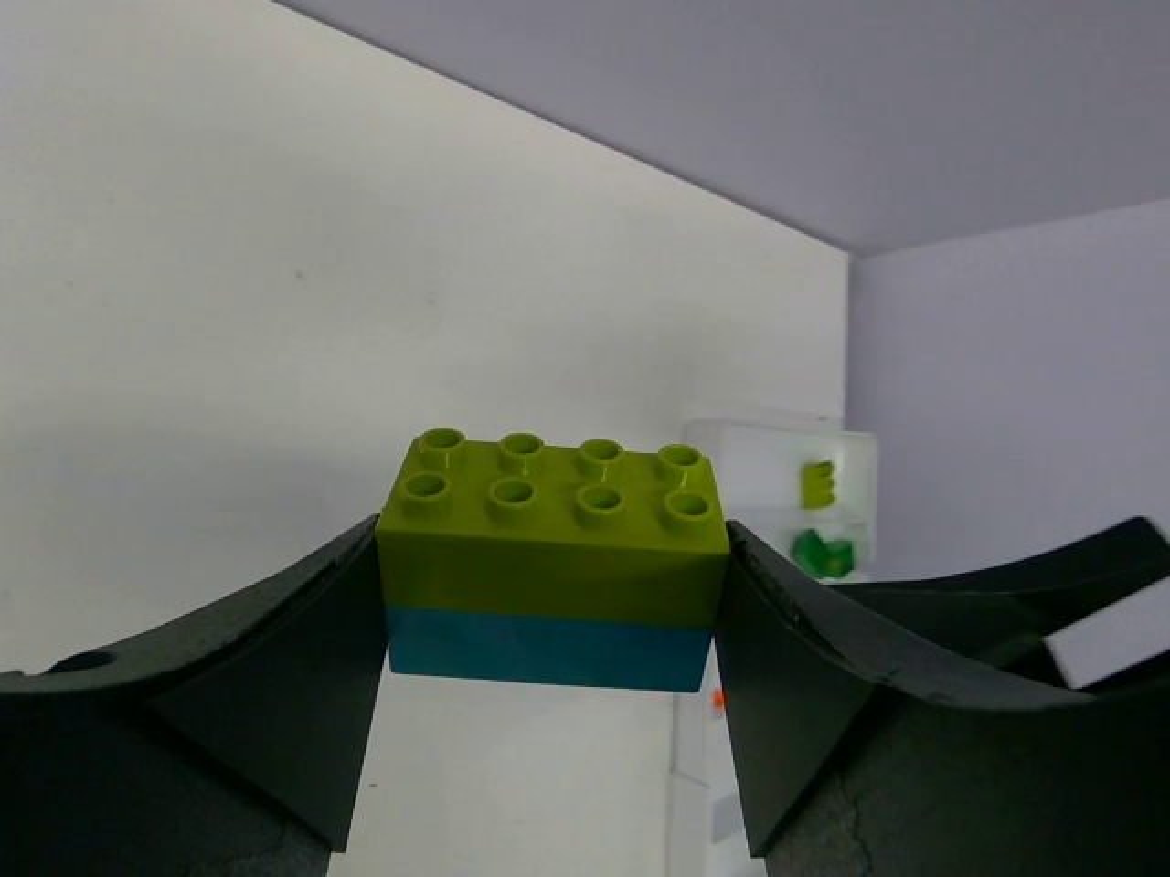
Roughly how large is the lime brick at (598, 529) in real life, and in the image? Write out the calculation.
Actual size ≈ 6.2 cm
Opposite edges: (381, 515), (726, 538)
Size in pixels = √((726 − 381)² + (538 − 515)²) = 346 px
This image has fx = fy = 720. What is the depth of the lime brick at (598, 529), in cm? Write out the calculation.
Distance = focal length × actual size / size in pixels = 720 × 6.2 / 346 = 12.9 cm
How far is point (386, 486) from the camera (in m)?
0.432
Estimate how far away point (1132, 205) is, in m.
0.636
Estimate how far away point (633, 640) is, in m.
0.135
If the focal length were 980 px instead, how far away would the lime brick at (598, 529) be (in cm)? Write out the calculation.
Distance = focal length × actual size / size in pixels = 980 × 6.2 / 346 = 17.6 cm
